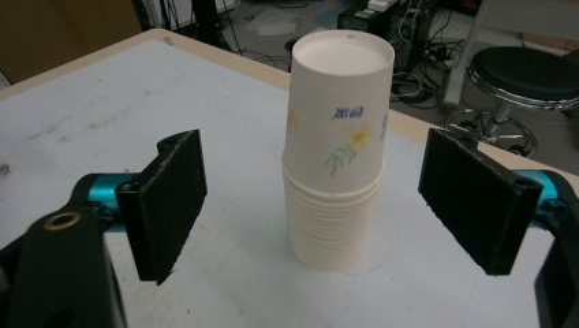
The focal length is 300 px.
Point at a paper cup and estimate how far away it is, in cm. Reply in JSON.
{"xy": [339, 105], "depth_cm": 14.9}
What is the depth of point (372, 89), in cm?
14.7
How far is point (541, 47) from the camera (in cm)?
183.7
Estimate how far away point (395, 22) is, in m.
1.501
